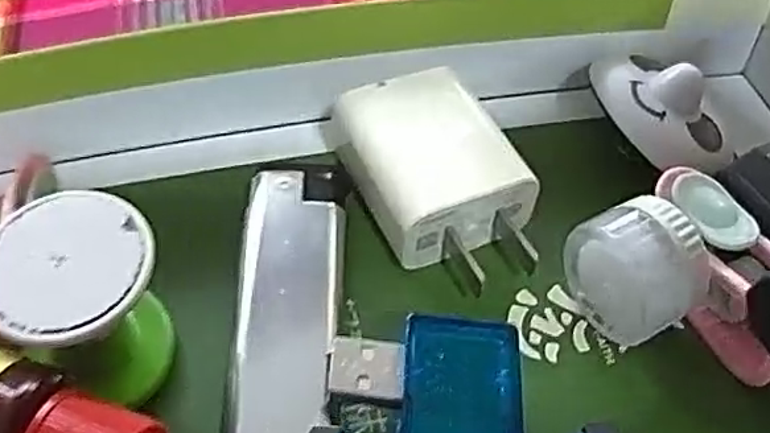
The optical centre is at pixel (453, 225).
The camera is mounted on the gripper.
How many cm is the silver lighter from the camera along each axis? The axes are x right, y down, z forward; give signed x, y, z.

-3.3, 1.8, 15.1

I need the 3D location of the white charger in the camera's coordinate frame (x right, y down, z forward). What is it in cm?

-0.5, -1.5, 16.9

